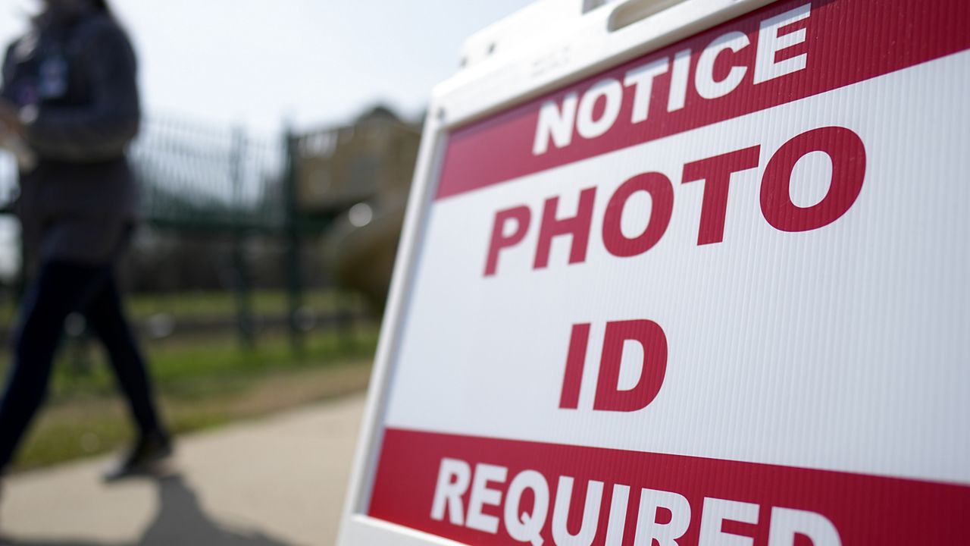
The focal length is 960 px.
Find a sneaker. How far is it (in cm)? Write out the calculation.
Location: (142, 458)
Opposite edges: (104, 480), (170, 439)
Apparent size = √((170 - 104)² + (480 - 439)²) = 78 px
Physical size ≈ 22.4 cm
Distance from the camera = focal length · physical size / apparent size = 960 · 22.4 / 78 = 275.7 cm
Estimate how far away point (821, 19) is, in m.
1.331
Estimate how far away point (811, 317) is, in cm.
124.1
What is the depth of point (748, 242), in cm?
132.0
